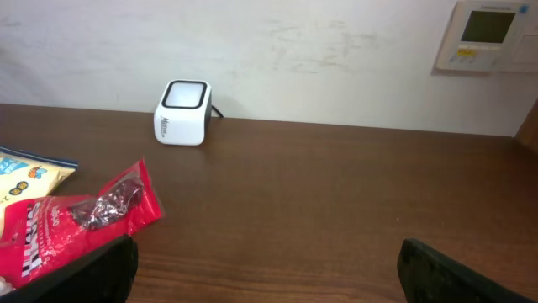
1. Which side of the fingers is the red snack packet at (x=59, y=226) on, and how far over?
20.9 cm to the left.
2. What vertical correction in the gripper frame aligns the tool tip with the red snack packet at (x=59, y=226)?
11.1 cm down.
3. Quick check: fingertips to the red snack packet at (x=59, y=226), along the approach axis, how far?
14.1 cm.
